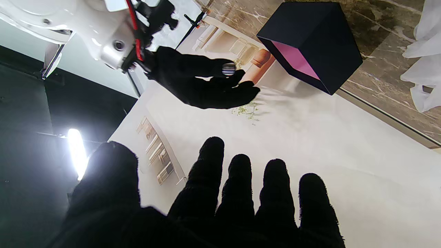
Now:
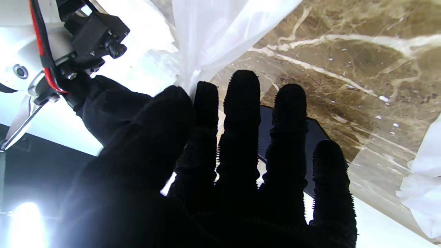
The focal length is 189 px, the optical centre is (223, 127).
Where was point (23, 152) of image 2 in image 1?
[59, 85]
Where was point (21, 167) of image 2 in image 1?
[60, 99]
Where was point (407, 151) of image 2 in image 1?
[414, 13]
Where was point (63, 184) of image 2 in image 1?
[98, 115]
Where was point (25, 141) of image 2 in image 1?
[58, 75]
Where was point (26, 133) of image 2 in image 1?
[58, 67]
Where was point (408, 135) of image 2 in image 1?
out of view
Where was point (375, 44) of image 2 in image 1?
out of view
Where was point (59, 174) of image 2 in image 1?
[93, 107]
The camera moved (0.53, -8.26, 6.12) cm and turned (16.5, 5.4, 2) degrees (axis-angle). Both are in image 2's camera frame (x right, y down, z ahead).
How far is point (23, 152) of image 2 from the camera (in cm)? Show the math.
Same point in image 1: (59, 85)
Lens distortion: small
Corrected for the turn = (59, 85) rotated by (-16.5, -5.4, -2) degrees = (28, 145)
Disparity in y = 145 - 152 = -7 px, too small to triangulate
Depth ≈ 234.7 cm
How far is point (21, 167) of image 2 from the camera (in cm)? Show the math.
Same point in image 1: (60, 99)
Lens distortion: small
Corrected for the turn = (60, 99) rotated by (-16.5, -5.4, -2) degrees = (25, 160)
Disparity in y = 160 - 167 = -7 px, too small to triangulate
Depth ≈ 224.4 cm
